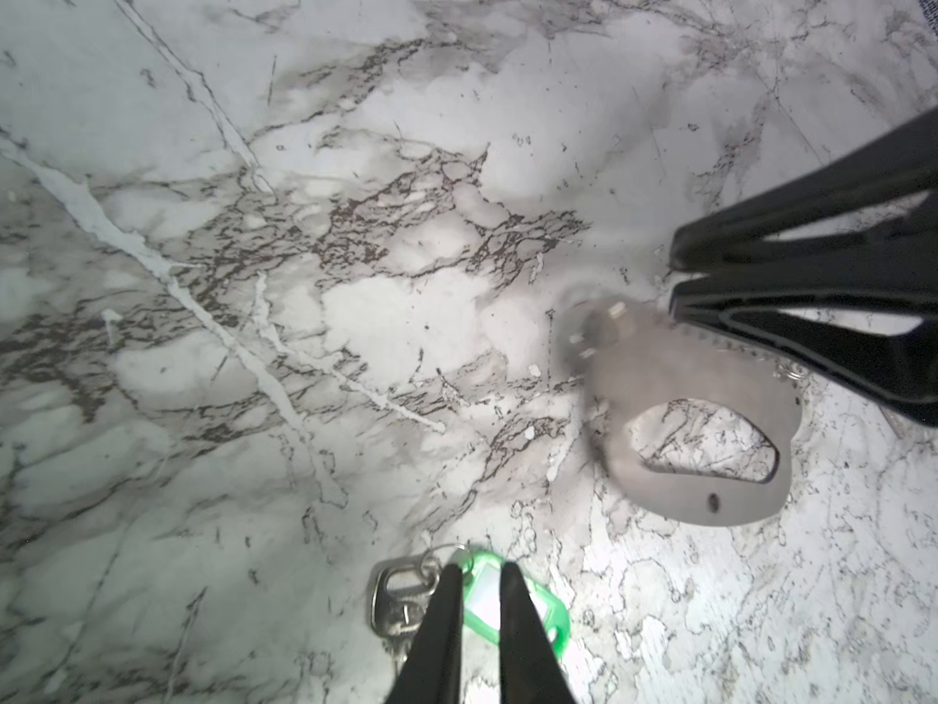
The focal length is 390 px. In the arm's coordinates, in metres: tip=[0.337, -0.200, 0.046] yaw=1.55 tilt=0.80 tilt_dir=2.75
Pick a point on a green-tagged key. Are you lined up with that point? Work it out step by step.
Green-tagged key: pixel (479, 563)
Where the gripper would land, going straight down: (431, 558)
Gap right in the image: about 0.017 m
Gap up in the image: about -0.003 m
Image right, in the arm's axes = (cos(yaw), sin(yaw)) = (cos(1.55), sin(1.55)) = (0.021, 1.000)
Image up, in the arm's axes = (-sin(yaw), cos(yaw)) = (-1.000, 0.021)
Move = gap right * image right + gap up * image up = 0.017 * (0.021, 1.000) + (-0.003) * (-1.000, 0.021) = (0.003, 0.017) m
New position = tip + move = (0.337, -0.200) + (0.003, 0.017) = (0.340, -0.183) m
Distance to move = sqrt(0.003^2 + 0.017^2) = 0.017 m
Lined up (within 0.02 m)? 0.017 < 0.02, so yes
